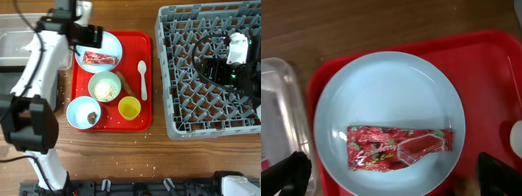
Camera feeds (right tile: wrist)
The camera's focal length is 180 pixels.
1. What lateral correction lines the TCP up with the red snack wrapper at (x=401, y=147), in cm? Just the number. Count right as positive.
1.1
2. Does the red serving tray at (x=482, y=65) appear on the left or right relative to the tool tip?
right
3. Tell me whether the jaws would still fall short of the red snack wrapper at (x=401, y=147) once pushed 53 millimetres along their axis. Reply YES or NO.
YES
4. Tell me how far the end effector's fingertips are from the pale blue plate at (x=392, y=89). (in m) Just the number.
0.151
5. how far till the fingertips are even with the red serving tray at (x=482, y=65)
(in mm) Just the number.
179
